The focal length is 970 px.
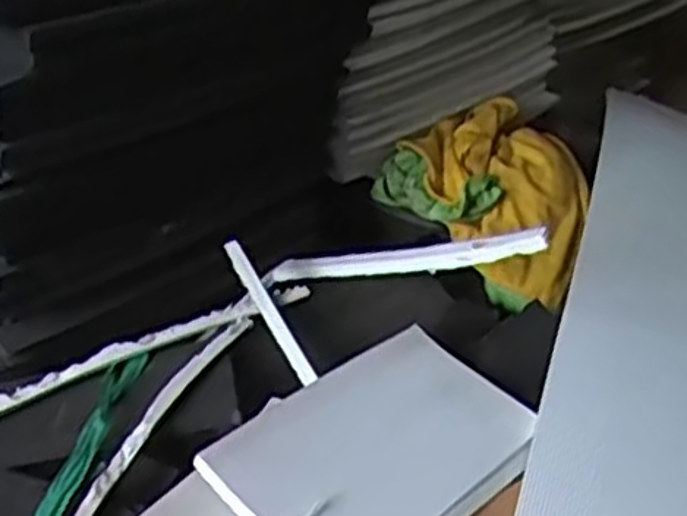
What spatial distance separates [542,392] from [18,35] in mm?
438

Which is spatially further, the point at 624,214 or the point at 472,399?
the point at 624,214

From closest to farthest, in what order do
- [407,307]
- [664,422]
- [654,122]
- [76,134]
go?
[76,134] < [664,422] < [407,307] < [654,122]

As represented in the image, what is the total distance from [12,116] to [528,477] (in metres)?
0.410

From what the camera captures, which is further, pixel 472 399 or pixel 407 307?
pixel 407 307

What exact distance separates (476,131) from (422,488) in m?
0.360

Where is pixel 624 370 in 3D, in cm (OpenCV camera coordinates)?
(21.5, 8.6, 73.7)

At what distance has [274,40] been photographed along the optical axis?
69.6cm

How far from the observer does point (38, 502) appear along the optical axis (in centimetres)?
64.6

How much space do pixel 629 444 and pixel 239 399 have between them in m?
0.280

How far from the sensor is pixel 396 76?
0.893 m

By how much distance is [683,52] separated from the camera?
1318mm

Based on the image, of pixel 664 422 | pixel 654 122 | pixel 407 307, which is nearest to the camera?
pixel 664 422

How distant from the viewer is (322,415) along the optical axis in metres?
0.698

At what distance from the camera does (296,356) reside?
72.8cm

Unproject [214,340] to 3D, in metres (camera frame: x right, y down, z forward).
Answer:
(-0.096, 0.062, 0.730)

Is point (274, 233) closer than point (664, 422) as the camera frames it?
No

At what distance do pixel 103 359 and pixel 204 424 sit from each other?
0.086 m

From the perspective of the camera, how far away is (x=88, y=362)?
0.697 meters

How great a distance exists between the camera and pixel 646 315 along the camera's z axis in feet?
2.551

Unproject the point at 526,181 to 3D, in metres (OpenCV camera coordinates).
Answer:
(0.168, -0.070, 0.886)

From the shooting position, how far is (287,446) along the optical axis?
667 millimetres

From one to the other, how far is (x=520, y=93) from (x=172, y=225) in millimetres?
468
